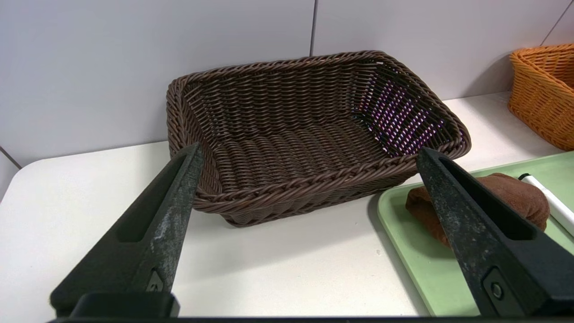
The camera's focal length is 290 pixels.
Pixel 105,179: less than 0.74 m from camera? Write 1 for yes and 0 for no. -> 1
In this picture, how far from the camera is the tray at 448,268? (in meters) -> 0.300 m from the camera.
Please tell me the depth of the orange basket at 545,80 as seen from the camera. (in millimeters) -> I'd say 405 mm.
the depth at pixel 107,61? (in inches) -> The camera is 12.5 in from pixel 107,61.
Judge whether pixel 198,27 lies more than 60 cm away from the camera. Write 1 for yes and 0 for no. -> 0
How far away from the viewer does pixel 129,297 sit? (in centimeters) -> I'd estimate 6.0 cm.
